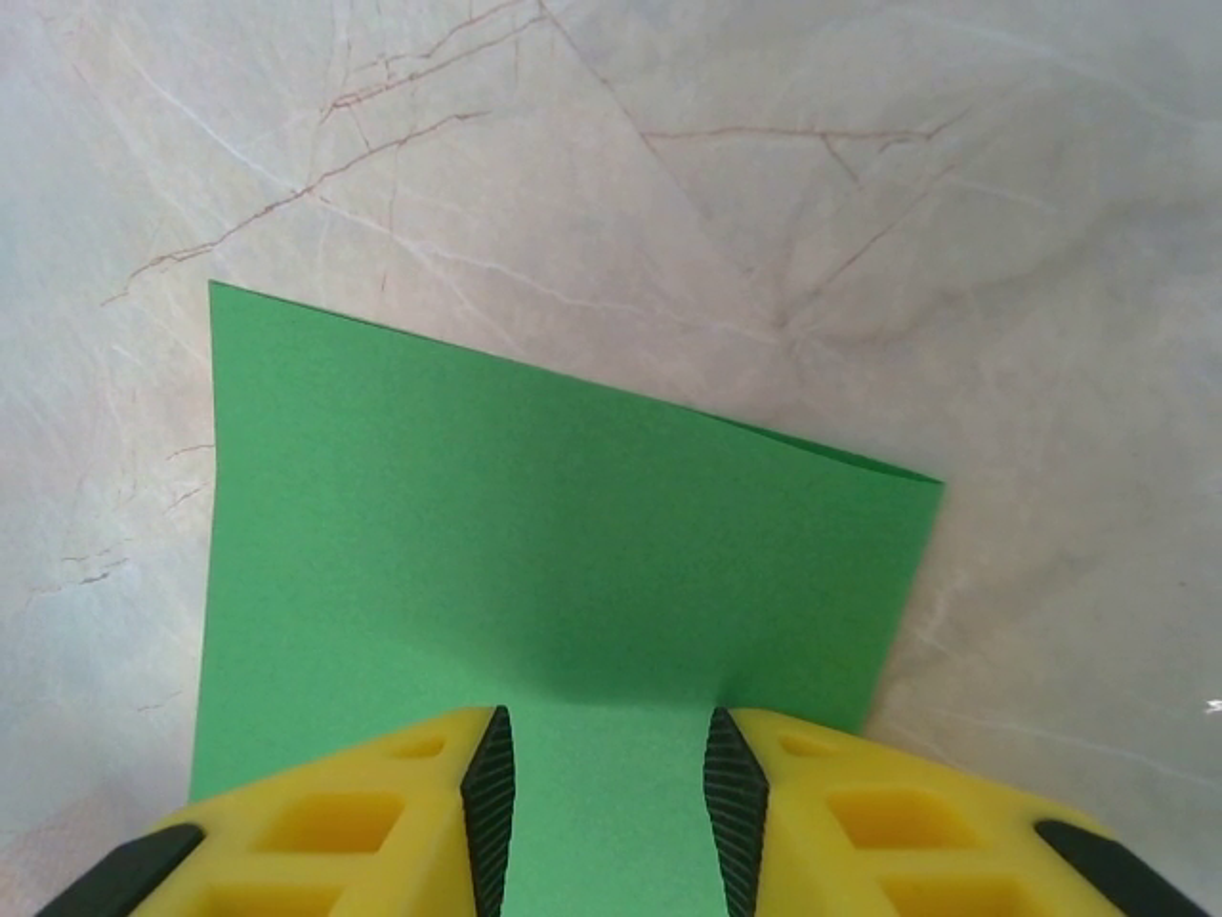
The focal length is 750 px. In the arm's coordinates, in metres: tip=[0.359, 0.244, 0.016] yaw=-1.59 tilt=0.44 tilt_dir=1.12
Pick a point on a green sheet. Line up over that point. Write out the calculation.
Green sheet: pixel (451, 526)
Spot straight below the gripper: (628, 722)
Offset right in the picture ≈ -0.024 m
Offset up in the picture ≈ 0.024 m
Picture right, in the arm's axes = (cos(yaw), sin(yaw)) = (cos(-1.59), sin(-1.59)) = (-0.019, -1.000)
Picture up, in the arm's axes = (-sin(yaw), cos(yaw)) = (1.000, -0.019)
Move = offset right · picture right + offset up · picture up = -0.024 · (-0.019, -1.000) + 0.024 · (1.000, -0.019) = (0.024, 0.024) m
Goal = tip + move = (0.359, 0.244) + (0.024, 0.024) = (0.383, 0.268) m
Distance to move = √(0.024² + 0.024²) = 0.034 m
Lined up already (within 0.02 m)? 0.034 ≥ 0.02, so no
